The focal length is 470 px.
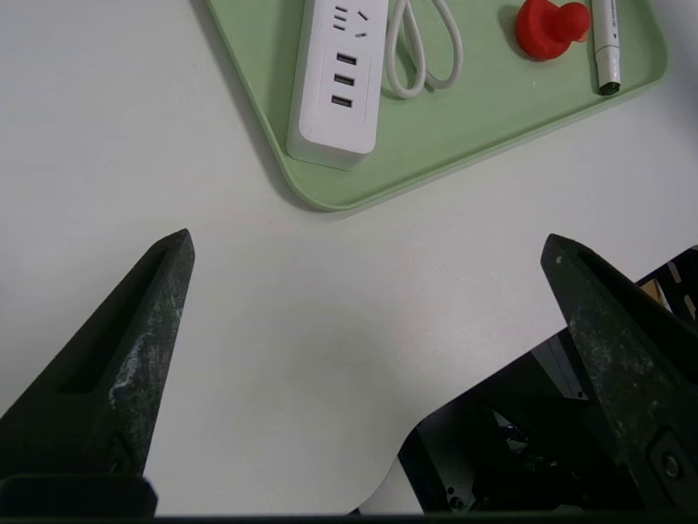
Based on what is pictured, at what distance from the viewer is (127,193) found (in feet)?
0.849

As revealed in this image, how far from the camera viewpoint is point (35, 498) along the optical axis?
2.23 inches

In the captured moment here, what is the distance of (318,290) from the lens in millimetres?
291

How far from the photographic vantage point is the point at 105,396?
0.072 metres

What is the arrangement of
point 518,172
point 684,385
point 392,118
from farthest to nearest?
point 518,172
point 392,118
point 684,385

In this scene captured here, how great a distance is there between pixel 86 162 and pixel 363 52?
174mm

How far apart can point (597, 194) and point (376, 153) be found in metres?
0.196

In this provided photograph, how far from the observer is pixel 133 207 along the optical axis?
259mm

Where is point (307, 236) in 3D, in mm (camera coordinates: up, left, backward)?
(16, 26, -293)

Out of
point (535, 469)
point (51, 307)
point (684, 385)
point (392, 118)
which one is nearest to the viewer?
point (684, 385)

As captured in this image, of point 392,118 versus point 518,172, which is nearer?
point 392,118

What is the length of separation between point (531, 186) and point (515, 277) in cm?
7.3

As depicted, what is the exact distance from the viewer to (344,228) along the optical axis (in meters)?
0.302

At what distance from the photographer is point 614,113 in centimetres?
40.6

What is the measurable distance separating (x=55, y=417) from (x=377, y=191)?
260 mm

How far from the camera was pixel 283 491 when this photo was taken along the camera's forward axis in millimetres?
266

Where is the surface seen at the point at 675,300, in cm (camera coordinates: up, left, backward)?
(-4.6, -38.0, -55.4)

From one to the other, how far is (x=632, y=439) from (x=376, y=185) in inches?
9.40

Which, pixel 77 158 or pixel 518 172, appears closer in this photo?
pixel 77 158

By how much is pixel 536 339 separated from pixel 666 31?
330 millimetres

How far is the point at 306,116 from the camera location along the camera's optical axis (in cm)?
26.7

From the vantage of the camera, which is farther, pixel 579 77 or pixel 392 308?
pixel 579 77

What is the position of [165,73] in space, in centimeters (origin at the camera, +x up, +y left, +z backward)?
(11.3, 11.0, -27.6)
